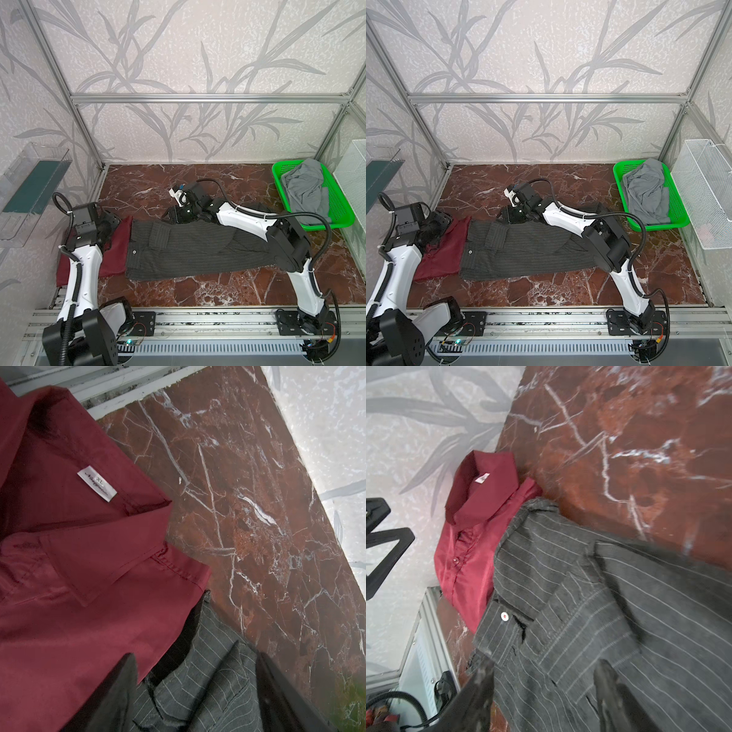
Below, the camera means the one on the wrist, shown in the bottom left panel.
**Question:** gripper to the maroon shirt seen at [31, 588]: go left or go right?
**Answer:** Left.

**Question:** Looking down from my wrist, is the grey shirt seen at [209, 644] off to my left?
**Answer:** No.

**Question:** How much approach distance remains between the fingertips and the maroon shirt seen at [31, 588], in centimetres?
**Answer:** Roughly 6.6 cm.

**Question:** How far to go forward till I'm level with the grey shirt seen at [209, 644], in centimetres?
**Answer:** Roughly 9.6 cm.

